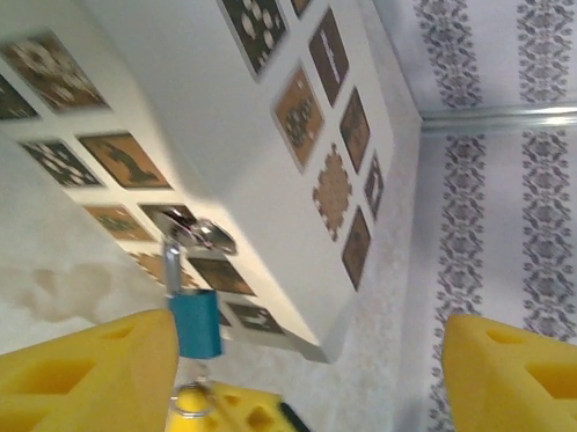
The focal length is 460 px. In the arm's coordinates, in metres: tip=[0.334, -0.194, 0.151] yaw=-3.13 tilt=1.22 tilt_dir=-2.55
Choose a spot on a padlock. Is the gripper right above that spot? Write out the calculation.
Padlock: pixel (197, 322)
Where the gripper would land: (120, 311)
Error right in the picture: about 0.057 m
Error up in the picture: about -0.017 m
Picture right, in the arm's axes = (cos(yaw), sin(yaw)) = (cos(-3.13), sin(-3.13)) = (-1.000, -0.012)
Picture up, in the arm's axes = (-sin(yaw), cos(yaw)) = (0.012, -1.000)
Move = error right * picture right + error up * picture up = 0.057 * (-1.000, -0.012) + (-0.017) * (0.012, -1.000) = (-0.057, 0.016) m
Goal = tip + move = (0.334, -0.194) + (-0.057, 0.016) = (0.277, -0.178) m
Length of the move = sqrt((-0.057)^2 + 0.016^2) = 0.059 m
Lined up (within 0.02 m)? 0.059 >= 0.02, so no
